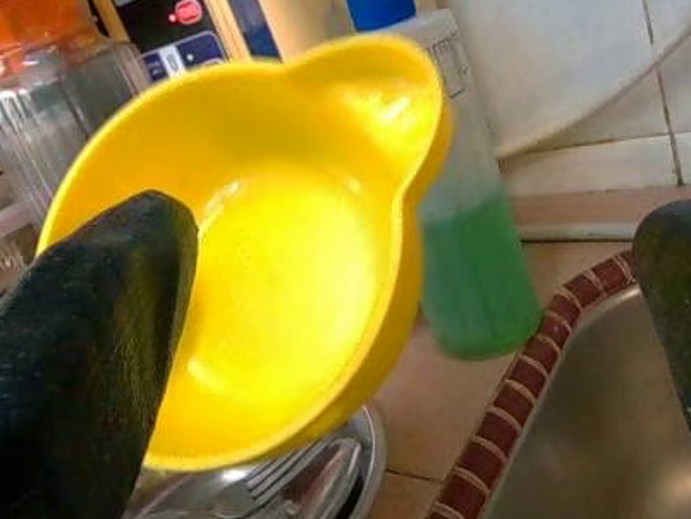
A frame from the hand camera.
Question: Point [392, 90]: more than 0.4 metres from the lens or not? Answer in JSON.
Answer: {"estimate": false}

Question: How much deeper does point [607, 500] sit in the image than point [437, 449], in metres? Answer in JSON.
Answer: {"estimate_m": 0.064}

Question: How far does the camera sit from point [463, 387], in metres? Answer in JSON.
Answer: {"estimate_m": 0.353}

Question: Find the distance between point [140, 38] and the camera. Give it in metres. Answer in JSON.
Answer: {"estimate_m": 0.384}

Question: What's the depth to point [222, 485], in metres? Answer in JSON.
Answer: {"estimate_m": 0.342}

